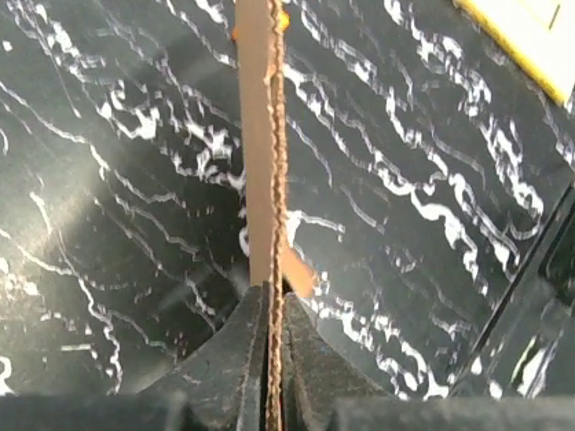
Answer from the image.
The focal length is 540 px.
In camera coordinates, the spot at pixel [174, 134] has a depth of 39.2cm.
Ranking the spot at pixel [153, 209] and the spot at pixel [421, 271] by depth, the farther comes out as the spot at pixel [421, 271].
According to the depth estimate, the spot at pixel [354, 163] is 45.9cm from the camera.
